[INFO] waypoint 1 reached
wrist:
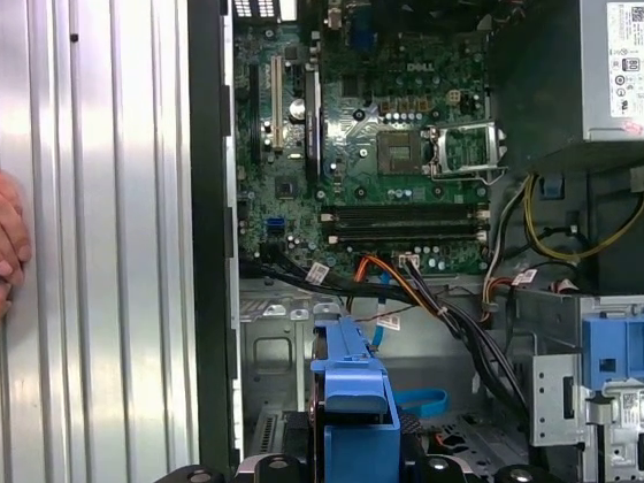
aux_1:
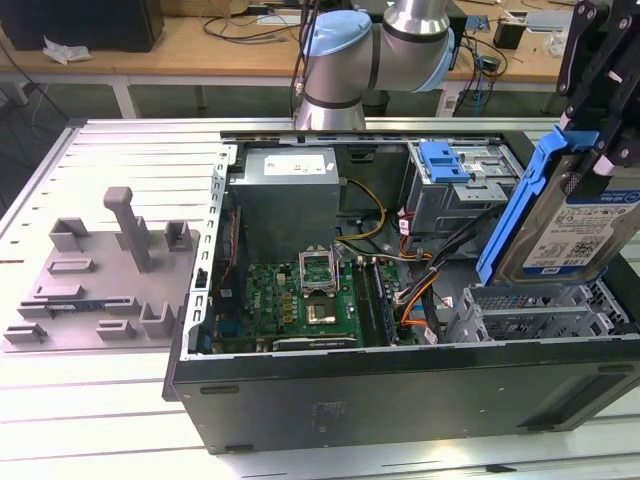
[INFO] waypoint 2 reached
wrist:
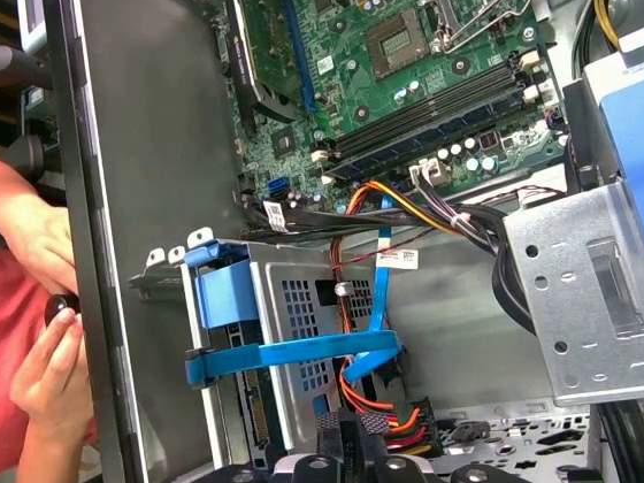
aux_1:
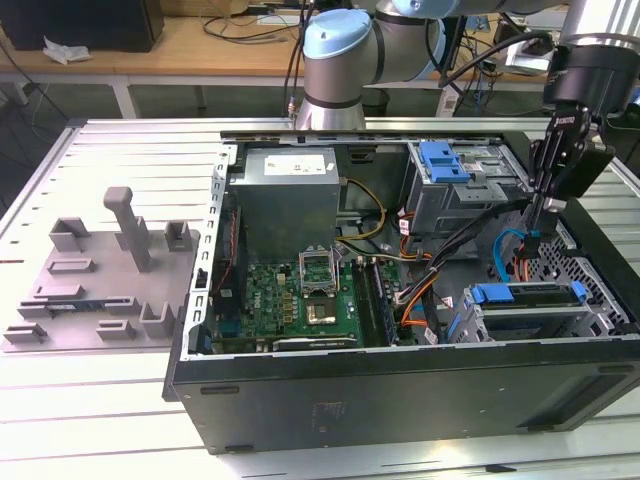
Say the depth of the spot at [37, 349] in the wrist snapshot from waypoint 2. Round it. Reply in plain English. About 0.46 meters.
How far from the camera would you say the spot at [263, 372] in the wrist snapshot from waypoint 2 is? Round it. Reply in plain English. Approximately 0.22 meters.
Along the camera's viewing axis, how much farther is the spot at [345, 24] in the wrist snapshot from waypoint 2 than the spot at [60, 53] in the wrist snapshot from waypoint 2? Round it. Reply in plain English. Looks like 0.08 meters.
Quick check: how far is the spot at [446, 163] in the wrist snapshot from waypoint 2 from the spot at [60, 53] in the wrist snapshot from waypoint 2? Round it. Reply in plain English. Close to 0.25 meters.
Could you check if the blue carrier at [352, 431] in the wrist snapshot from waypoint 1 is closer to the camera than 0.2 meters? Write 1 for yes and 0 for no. 1
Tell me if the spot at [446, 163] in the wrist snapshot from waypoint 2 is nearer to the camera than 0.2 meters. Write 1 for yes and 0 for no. 0
